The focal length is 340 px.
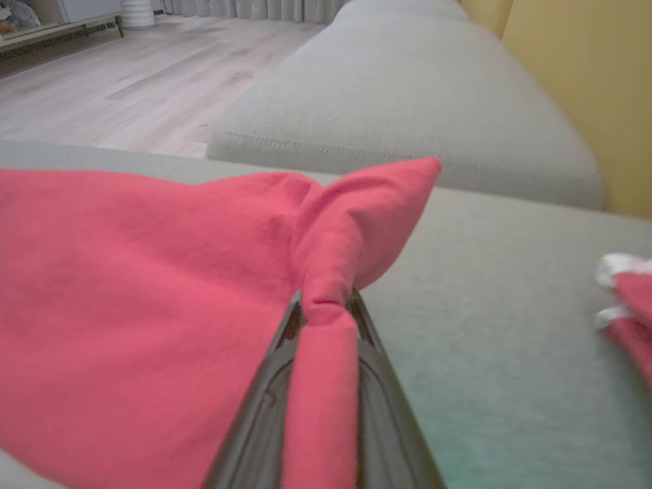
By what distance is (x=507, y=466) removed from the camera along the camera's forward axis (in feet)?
0.388

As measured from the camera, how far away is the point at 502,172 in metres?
0.415

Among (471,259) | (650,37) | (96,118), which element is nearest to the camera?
(471,259)

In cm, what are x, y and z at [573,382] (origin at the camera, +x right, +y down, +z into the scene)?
(11.4, 6.3, 14.7)

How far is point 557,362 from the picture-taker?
0.155 m

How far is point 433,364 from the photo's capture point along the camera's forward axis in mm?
149

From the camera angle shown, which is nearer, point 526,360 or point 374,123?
point 526,360

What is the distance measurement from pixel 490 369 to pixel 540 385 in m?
0.023

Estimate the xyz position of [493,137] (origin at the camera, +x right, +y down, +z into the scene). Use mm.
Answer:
(213, -136, 438)

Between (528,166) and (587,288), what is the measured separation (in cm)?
26.3

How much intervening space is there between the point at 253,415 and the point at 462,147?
43.7cm

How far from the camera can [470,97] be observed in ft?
1.697

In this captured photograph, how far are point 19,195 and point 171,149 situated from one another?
3.673 feet

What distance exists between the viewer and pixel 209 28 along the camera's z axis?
2.789m

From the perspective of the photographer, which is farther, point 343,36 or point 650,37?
point 343,36

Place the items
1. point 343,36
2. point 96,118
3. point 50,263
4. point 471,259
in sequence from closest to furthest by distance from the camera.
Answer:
point 50,263 → point 471,259 → point 343,36 → point 96,118

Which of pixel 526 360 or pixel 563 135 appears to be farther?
pixel 563 135

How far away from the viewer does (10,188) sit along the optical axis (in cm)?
14.3

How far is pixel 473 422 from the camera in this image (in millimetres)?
130

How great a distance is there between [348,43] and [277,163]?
17.83 inches

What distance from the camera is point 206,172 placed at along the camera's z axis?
0.299m

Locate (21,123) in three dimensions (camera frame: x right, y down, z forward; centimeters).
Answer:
(-118.9, -47.3, 128.5)

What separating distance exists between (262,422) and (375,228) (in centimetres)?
5.9
